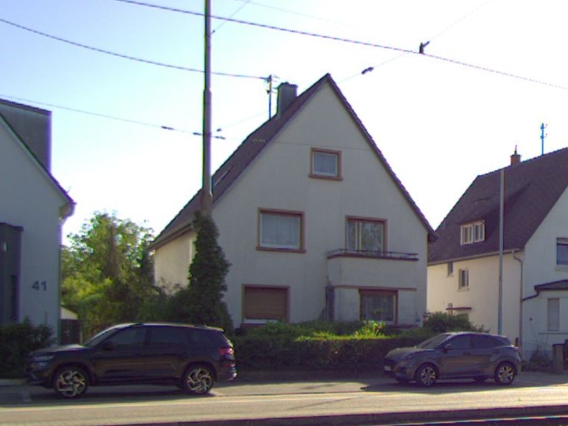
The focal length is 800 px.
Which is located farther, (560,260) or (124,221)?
(124,221)

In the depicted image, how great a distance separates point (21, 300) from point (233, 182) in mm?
8080

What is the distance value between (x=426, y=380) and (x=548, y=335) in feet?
47.0

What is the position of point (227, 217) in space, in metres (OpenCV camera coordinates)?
(-1.95, 0.18, 31.00)

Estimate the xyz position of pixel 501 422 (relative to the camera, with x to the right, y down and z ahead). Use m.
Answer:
(3.59, 3.34, 12.81)

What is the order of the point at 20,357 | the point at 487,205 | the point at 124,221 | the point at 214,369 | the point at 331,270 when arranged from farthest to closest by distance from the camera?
the point at 124,221, the point at 487,205, the point at 331,270, the point at 20,357, the point at 214,369

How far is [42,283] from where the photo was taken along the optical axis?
2872 cm

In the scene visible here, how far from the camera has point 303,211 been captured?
1256 inches

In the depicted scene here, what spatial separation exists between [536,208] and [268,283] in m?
13.1

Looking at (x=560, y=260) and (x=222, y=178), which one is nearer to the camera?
(x=222, y=178)

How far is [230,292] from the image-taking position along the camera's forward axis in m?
30.7

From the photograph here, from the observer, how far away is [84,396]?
62.7ft

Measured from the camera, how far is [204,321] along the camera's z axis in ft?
79.8

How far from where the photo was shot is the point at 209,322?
958 inches

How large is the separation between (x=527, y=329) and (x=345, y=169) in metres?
10.8

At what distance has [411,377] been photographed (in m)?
23.5

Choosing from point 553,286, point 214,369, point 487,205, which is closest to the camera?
point 214,369

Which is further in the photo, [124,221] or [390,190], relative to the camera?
[124,221]

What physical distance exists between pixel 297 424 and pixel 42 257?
60.2 ft

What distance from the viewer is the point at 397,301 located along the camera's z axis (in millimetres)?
31327

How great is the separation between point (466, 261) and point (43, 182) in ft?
64.5

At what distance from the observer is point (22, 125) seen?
3306 cm

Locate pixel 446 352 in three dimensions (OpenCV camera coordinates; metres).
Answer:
(4.55, 3.75, 22.23)
